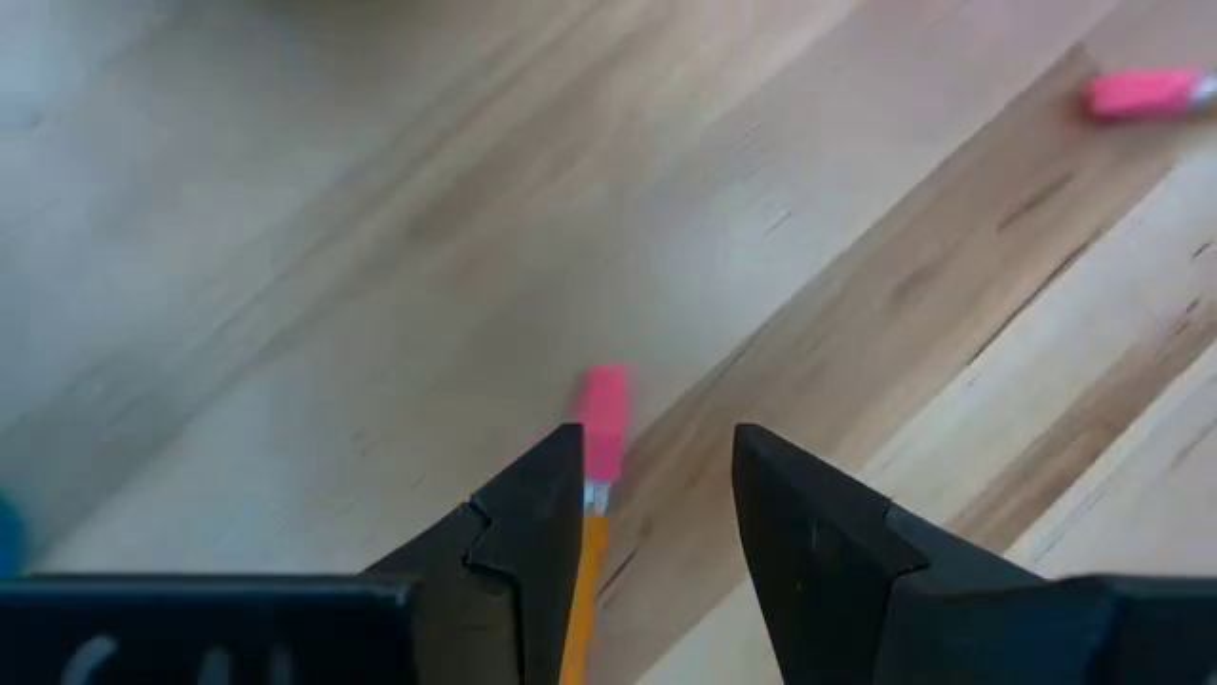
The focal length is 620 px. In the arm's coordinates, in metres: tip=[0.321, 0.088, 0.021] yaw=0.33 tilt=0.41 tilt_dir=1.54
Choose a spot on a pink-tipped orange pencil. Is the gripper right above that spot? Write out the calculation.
Pink-tipped orange pencil: pixel (605, 396)
Going straight down, the gripper lands at: (635, 435)
Gap right in the image ≈ -0.008 m
Gap up in the image ≈ 0.009 m
Image right, in the arm's axes = (cos(yaw), sin(yaw)) = (cos(0.33), sin(0.33)) = (0.946, 0.324)
Image up, in the arm's axes = (-sin(yaw), cos(yaw)) = (-0.324, 0.946)
Move = gap right × image right + gap up × image up = -0.008 × (0.946, 0.324) + 0.009 × (-0.324, 0.946) = (-0.010, 0.006) m
New position = tip + move = (0.321, 0.088) + (-0.010, 0.006) = (0.311, 0.094) m
Length of the move = √((-0.010)² + 0.006²) = 0.012 m
Lined up (within 0.02 m)? 0.012 < 0.02, so yes
